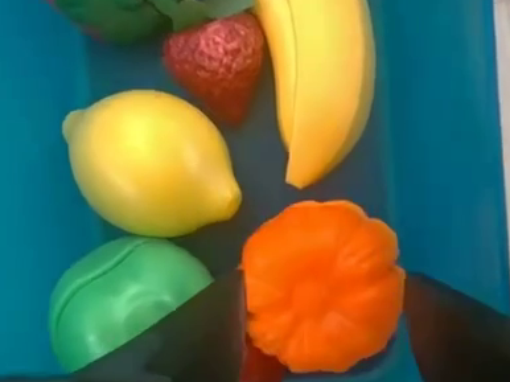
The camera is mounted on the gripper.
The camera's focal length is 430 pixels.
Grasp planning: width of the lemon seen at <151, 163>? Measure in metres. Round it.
0.05

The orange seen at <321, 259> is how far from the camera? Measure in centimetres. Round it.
12

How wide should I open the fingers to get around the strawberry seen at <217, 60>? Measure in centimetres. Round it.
3

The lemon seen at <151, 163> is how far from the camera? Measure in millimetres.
117

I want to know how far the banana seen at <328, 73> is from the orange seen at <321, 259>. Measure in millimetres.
54

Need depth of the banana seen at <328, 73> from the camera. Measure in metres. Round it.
0.12

